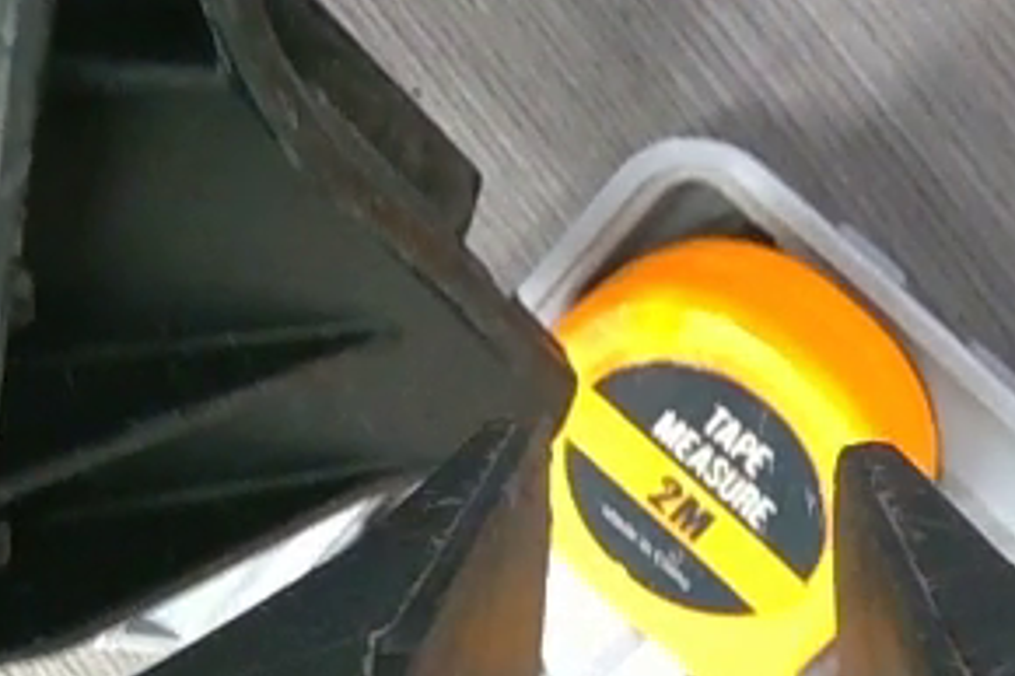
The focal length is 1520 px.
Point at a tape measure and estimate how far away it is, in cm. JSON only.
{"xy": [743, 369], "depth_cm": 20.0}
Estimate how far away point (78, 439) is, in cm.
13.8
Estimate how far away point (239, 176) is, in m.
0.139
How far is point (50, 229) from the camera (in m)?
0.131
